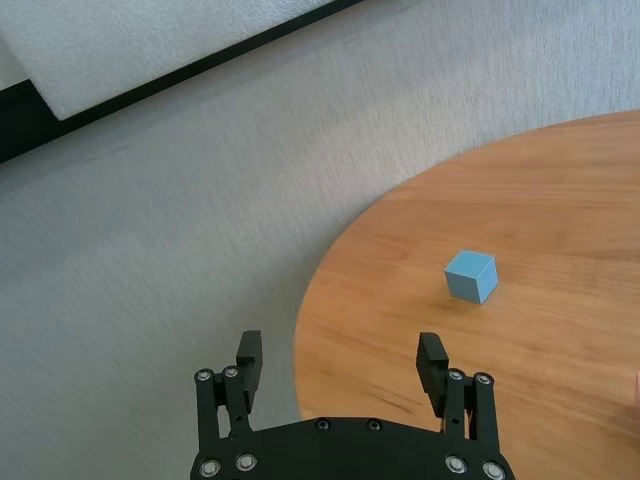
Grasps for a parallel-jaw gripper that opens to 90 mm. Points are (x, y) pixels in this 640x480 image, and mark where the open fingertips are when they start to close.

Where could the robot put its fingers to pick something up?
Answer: [[455, 310], [497, 262]]

